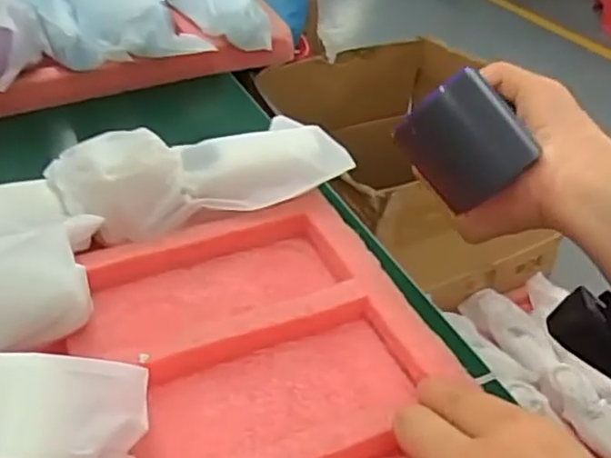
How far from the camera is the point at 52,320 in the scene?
1.018 ft

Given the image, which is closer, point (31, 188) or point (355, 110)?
point (31, 188)

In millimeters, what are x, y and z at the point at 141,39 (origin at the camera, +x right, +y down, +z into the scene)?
(-144, -167, 572)

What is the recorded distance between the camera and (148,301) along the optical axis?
37.9 centimetres

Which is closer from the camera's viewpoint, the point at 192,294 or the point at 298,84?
the point at 192,294

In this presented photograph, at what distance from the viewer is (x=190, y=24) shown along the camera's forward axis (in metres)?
0.656

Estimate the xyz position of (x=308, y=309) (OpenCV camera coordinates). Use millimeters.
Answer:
(2, 43, 348)

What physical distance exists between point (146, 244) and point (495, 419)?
0.763ft

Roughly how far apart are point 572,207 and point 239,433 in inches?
7.48

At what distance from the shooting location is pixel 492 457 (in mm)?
229

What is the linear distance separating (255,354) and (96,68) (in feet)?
1.194

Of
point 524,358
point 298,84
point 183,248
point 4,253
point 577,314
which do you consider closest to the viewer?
point 4,253

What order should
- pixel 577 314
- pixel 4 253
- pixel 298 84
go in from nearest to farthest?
pixel 4 253 < pixel 577 314 < pixel 298 84

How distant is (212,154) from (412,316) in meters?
0.168

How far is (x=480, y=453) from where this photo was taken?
23.4cm

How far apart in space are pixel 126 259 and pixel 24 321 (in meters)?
0.086

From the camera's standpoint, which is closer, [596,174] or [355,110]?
[596,174]

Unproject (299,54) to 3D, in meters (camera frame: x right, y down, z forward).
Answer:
(-0.013, -0.375, 1.401)

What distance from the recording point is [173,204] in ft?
1.313

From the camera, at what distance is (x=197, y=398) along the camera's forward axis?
1.062ft

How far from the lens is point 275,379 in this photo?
1.088ft

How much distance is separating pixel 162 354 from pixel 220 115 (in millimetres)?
379

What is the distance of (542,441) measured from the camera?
22.8 cm
